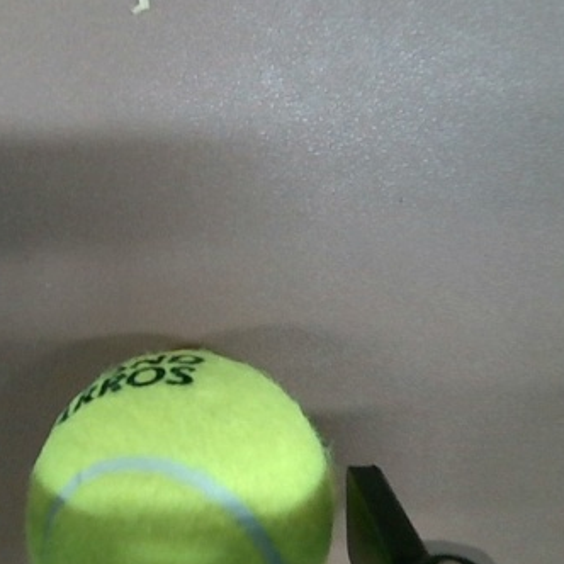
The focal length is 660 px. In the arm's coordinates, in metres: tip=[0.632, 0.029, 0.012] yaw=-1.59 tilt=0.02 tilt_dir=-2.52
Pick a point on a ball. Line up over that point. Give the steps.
Ball: pixel (182, 505)
Where the gripper would land: (159, 483)
Gap right in the image ≈ 0.007 m
Gap up in the image ≈ 0.017 m (as if seen from straight overhead; perspective puts the point's pixel below the landing spot)
Image right, in the arm's axes = (cos(yaw), sin(yaw)) = (cos(-1.59), sin(-1.59)) = (-0.019, -1.000)
Image up, in the arm's axes = (-sin(yaw), cos(yaw)) = (1.000, -0.019)
Move = gap right * image right + gap up * image up = 0.007 * (-0.019, -1.000) + 0.017 * (1.000, -0.019) = (0.017, -0.007) m
New position = tip + move = (0.632, 0.029) + (0.017, -0.007) = (0.649, 0.022) m
Distance to move = sqrt(0.017^2 + (-0.007)^2) = 0.018 m
Lined up to begin with (within 0.02 m)? 0.018 < 0.02, so yes
